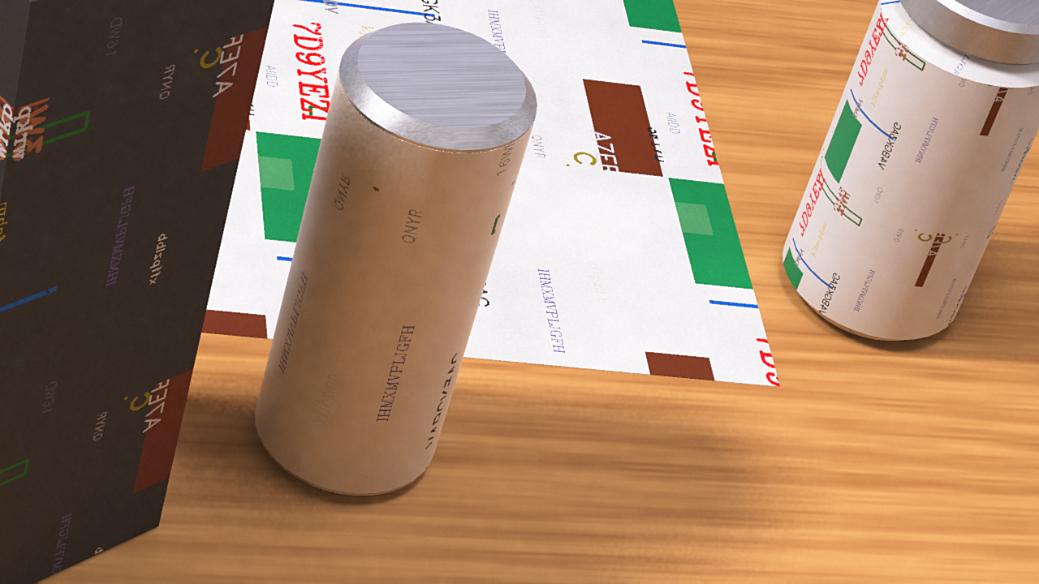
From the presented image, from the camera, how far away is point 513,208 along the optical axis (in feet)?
3.01

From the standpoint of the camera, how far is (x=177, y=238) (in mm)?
692

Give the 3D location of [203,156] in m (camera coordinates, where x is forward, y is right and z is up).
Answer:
(0.679, -0.076, 0.033)

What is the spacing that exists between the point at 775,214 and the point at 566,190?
0.07 m

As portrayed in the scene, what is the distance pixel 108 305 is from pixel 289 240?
0.19 m

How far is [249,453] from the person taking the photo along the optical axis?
80.3 cm

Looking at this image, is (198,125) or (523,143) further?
(523,143)

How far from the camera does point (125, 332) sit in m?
0.70

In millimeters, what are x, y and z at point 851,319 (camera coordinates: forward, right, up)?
(900, 106, -9)

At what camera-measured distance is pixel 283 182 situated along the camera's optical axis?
90.0 centimetres

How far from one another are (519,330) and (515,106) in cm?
15.5

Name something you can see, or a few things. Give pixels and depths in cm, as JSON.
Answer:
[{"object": "can", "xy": [392, 255], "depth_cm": 73.8}]

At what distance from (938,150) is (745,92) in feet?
0.51

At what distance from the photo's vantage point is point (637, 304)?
895 millimetres

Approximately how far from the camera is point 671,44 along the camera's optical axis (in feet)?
3.32

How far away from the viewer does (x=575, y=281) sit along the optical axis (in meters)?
0.90

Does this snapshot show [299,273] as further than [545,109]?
No

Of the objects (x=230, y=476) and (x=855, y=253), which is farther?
(x=855, y=253)
